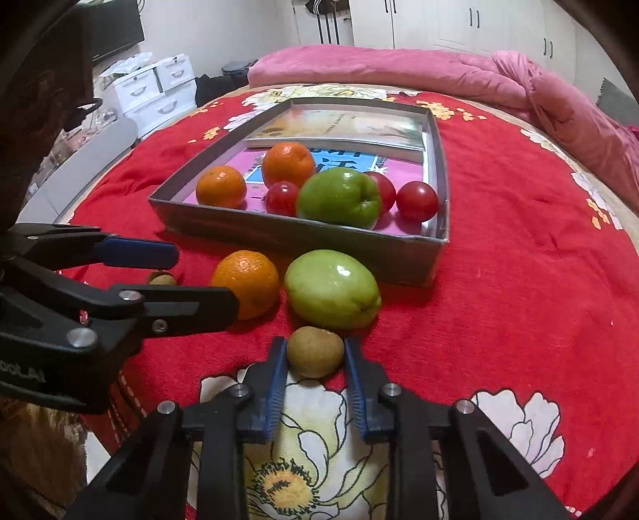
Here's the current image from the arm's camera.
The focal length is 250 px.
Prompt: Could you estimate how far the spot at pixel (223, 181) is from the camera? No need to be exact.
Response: Close to 16 cm.

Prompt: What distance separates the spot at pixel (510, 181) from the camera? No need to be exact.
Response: Maybe 18 cm.

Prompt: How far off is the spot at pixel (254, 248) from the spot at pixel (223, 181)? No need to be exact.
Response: Best guess: 6 cm.

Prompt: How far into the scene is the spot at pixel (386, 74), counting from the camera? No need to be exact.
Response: 48 cm, roughly.

